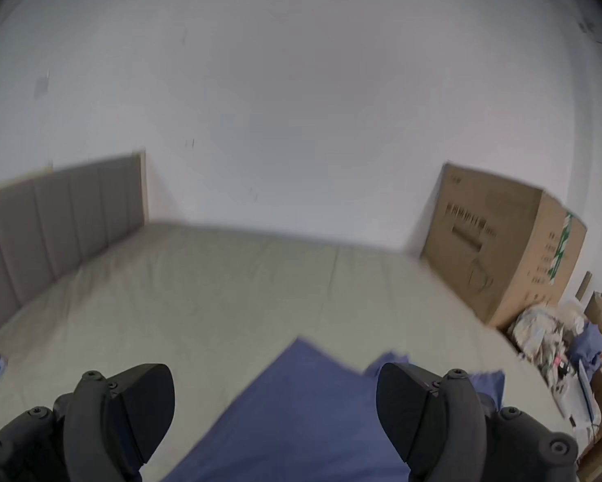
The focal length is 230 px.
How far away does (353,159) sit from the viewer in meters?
1.009

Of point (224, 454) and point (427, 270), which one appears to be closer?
point (224, 454)

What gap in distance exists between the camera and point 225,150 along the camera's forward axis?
0.981 metres

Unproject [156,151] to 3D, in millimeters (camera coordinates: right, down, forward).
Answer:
(-711, -466, 955)

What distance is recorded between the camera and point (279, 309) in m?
0.579

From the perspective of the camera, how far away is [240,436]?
10.23 inches

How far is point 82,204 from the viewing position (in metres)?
0.573

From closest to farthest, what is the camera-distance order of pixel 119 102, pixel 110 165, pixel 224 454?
pixel 224 454
pixel 110 165
pixel 119 102

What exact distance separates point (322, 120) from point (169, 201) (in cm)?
84.4

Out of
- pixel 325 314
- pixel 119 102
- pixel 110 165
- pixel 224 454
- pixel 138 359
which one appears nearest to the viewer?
pixel 224 454

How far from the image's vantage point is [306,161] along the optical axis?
101.1cm

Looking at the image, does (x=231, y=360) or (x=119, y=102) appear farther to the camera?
(x=119, y=102)

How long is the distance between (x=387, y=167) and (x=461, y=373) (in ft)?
3.586

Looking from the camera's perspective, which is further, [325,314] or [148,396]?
[325,314]

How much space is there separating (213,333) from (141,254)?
20.01 inches

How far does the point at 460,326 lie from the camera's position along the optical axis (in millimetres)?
604

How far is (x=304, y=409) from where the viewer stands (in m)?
0.325

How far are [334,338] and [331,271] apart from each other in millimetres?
339

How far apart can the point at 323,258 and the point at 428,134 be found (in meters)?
0.801

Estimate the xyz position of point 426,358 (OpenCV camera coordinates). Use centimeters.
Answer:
(31.7, 28.0, 47.1)

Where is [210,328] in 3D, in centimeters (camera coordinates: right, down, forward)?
(-20.4, 19.8, 47.2)

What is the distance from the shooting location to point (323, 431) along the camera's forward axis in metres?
0.280

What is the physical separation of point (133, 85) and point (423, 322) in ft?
5.307
